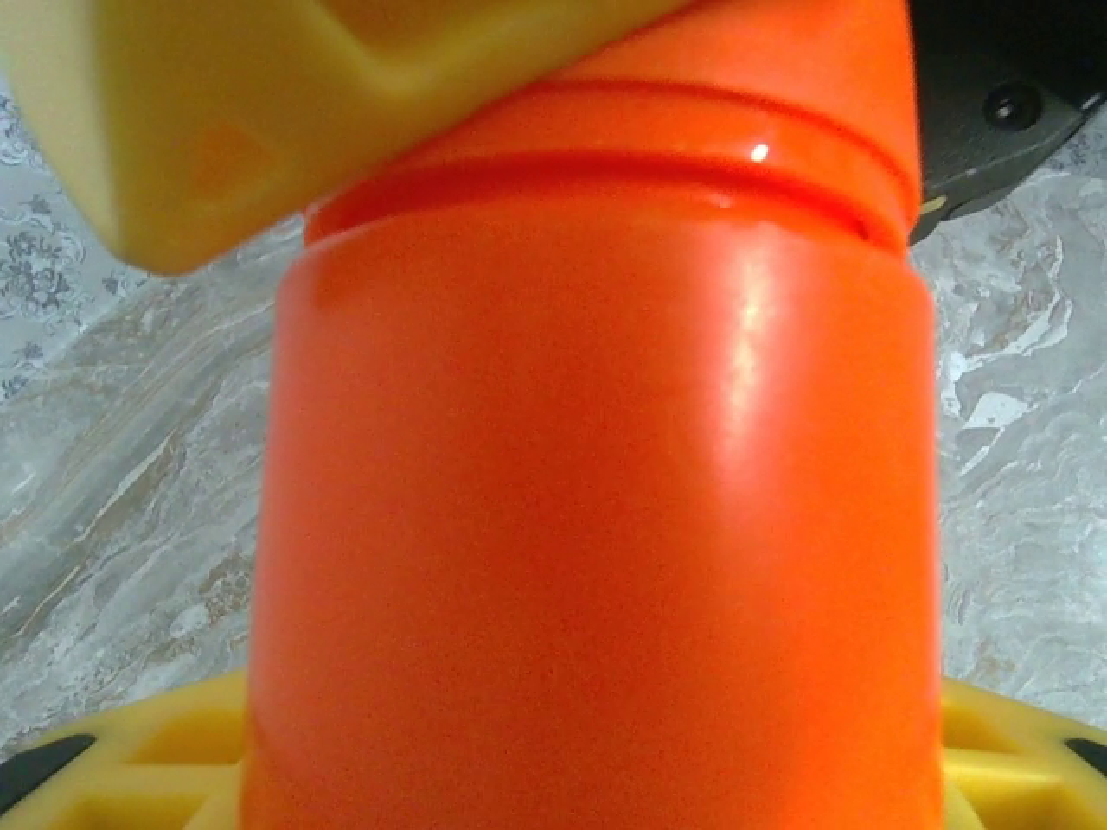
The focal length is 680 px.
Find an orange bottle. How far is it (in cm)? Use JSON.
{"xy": [597, 561], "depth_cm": 4.5}
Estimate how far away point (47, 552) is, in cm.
32.7
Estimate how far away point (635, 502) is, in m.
0.045
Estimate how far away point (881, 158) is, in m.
0.054
